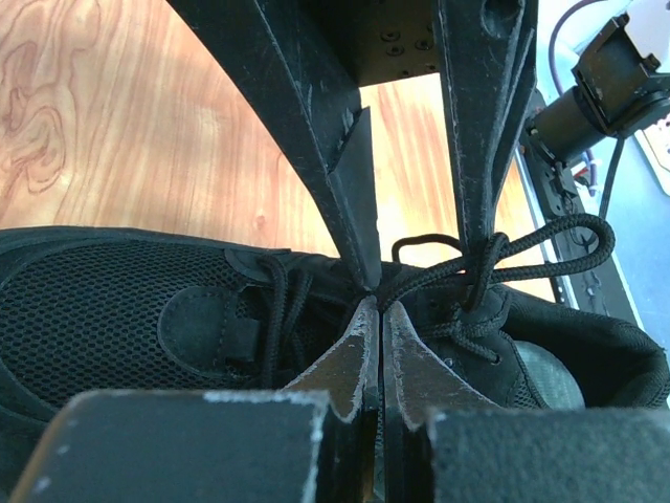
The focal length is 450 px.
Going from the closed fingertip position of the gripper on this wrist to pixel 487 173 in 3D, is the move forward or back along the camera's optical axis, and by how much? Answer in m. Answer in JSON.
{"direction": "back", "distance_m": 0.032}

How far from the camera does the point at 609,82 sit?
38.2 centimetres

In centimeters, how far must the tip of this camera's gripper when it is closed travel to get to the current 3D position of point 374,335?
3.8

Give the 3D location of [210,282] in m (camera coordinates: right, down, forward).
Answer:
(-0.038, 0.010, 0.144)

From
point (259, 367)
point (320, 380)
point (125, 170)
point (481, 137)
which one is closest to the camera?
point (320, 380)

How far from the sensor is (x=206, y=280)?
0.14 meters

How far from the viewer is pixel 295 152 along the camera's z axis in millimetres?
127

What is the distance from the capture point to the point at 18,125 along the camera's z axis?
0.690 ft

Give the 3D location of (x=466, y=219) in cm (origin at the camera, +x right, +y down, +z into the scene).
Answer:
(3.7, -0.9, 12.4)

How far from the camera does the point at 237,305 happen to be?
0.475 feet

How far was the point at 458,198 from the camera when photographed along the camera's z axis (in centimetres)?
12.2

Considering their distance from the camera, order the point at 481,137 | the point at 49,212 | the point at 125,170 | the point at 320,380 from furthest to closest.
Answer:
1. the point at 125,170
2. the point at 49,212
3. the point at 481,137
4. the point at 320,380

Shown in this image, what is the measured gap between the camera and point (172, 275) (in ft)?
0.47

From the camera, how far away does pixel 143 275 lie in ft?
0.46

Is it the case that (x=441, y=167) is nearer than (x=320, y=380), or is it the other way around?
(x=320, y=380)

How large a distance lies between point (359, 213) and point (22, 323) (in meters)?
0.09

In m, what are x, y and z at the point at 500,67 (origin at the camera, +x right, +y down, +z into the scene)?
(0.039, -0.043, 0.102)

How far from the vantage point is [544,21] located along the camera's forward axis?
672 mm

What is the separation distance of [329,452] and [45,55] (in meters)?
0.26

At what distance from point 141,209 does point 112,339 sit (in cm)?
10.7

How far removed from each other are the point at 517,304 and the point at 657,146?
0.69 metres

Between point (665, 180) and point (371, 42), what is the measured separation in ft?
2.38

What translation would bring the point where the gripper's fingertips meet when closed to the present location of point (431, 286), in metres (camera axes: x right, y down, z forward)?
(0.018, -0.007, 0.008)

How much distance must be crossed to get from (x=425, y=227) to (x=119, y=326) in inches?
9.04

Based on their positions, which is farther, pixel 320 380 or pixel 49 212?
pixel 49 212

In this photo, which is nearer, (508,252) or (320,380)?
(320,380)

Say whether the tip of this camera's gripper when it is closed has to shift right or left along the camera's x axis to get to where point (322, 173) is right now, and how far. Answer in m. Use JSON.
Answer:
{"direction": "left", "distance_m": 0.019}
